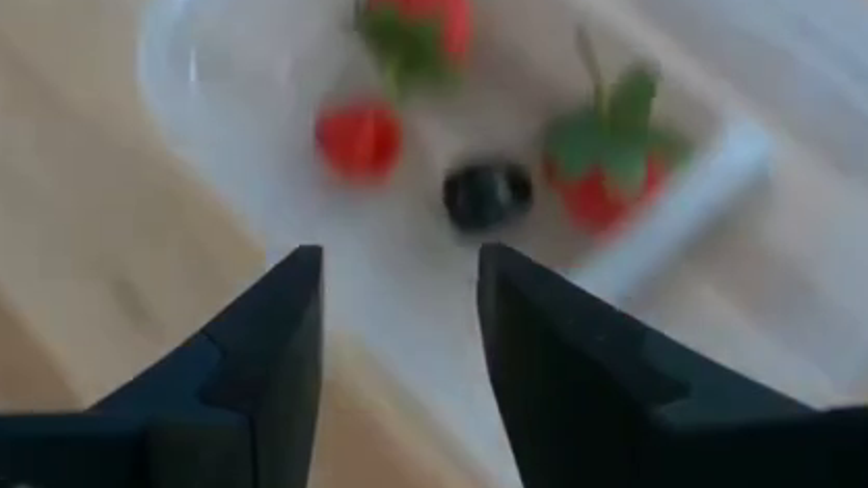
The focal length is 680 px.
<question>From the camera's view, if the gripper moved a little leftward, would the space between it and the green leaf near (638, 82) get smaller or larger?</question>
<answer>larger</answer>
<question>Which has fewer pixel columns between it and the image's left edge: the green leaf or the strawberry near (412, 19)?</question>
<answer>the strawberry</answer>
